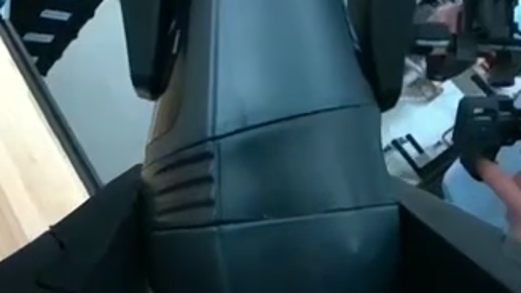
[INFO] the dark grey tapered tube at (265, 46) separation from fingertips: 1.6 inches.
